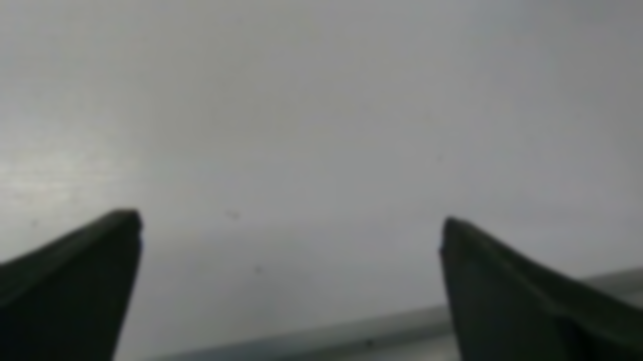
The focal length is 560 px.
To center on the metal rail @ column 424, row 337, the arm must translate right.
